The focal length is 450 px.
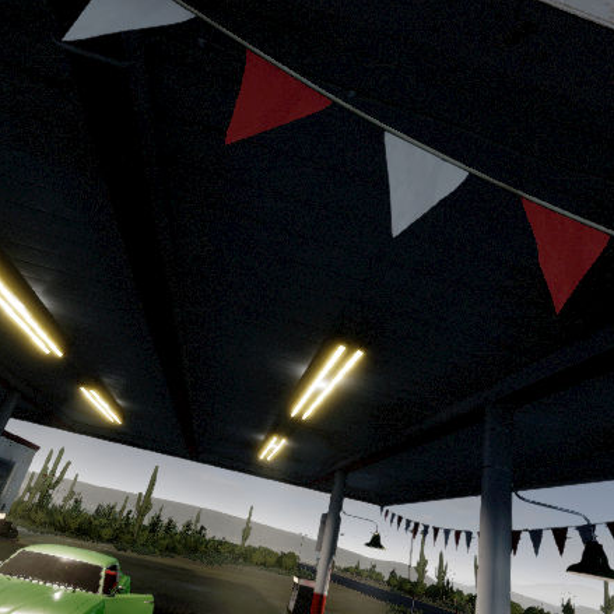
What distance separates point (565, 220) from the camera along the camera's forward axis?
145 cm

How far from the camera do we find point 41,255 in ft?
13.9

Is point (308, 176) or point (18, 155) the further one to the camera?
point (18, 155)

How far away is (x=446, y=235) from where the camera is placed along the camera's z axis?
113 inches

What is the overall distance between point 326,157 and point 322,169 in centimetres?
10

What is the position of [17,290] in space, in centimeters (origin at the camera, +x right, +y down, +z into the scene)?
(-306, -16, 482)

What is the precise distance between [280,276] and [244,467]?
35.7 ft

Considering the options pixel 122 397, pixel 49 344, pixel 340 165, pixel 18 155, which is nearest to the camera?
pixel 340 165

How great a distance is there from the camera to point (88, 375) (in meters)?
7.81

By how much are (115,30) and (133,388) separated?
7.35 m

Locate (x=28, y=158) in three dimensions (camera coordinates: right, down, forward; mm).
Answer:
(-1838, -964, 3084)

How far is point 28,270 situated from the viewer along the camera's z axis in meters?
4.59

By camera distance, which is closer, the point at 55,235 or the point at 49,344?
the point at 55,235

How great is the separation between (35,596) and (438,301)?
22.6 ft

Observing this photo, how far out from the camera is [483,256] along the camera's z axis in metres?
2.96

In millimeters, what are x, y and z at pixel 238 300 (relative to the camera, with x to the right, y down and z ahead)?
(-632, -47, 4193)

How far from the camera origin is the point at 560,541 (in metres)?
5.97

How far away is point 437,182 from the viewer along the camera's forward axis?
1425 millimetres

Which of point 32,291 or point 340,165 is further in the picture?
point 32,291

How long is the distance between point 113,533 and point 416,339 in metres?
46.7

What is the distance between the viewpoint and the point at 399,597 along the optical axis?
135 ft

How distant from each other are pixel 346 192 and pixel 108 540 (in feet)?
159

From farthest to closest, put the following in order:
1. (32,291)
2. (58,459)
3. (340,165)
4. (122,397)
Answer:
(58,459) > (122,397) > (32,291) > (340,165)
